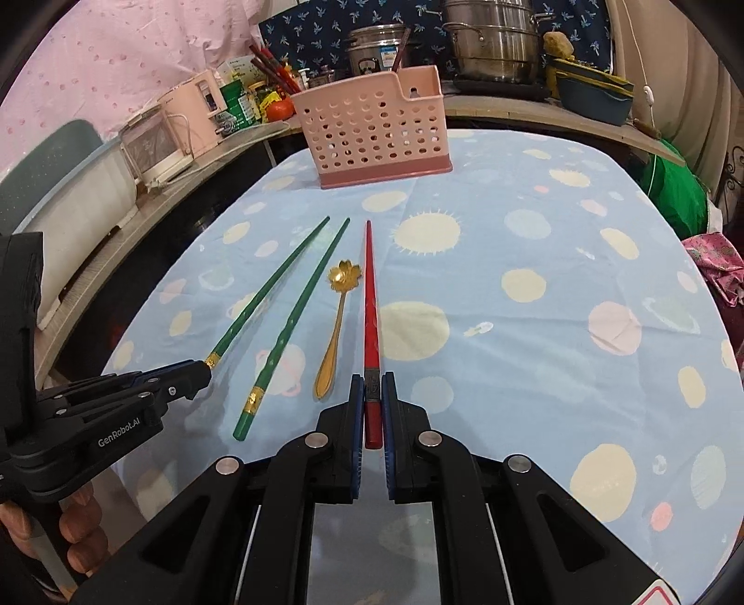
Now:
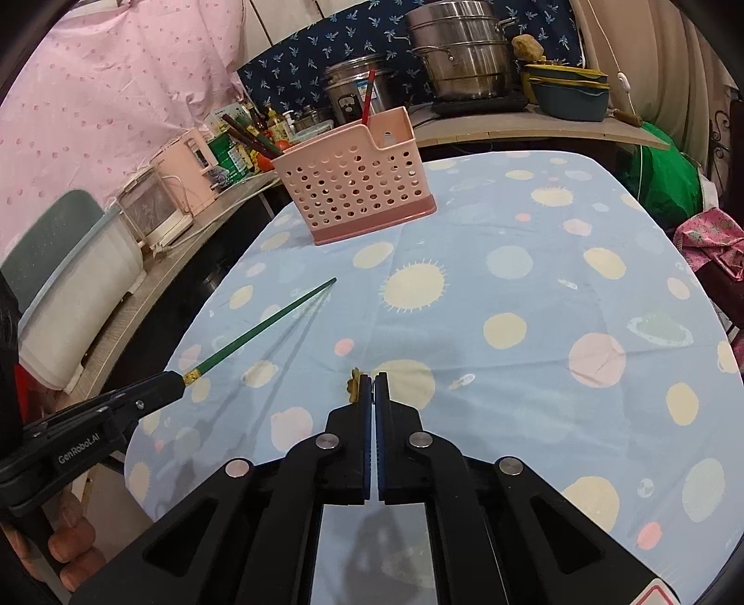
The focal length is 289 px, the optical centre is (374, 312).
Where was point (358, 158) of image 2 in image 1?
[382, 105]
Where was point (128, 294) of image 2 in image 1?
[116, 228]
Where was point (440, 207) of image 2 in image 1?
[456, 168]
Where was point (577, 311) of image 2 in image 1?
[595, 279]
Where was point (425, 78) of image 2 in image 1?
[449, 56]
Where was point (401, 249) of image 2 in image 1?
[414, 198]
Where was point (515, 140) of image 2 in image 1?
[534, 125]
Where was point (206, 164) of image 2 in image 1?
[214, 108]
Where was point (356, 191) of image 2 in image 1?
[374, 137]
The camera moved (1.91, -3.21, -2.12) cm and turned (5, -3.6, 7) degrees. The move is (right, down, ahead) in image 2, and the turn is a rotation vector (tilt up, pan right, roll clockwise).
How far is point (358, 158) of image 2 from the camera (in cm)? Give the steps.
In image 1: (382, 105)
Lens distortion: too large to triangulate
Estimated depth ≈ 32.3 cm
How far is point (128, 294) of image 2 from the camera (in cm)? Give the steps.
In image 1: (116, 228)
Lens distortion: too large to triangulate
Estimated depth ≈ 48.3 cm
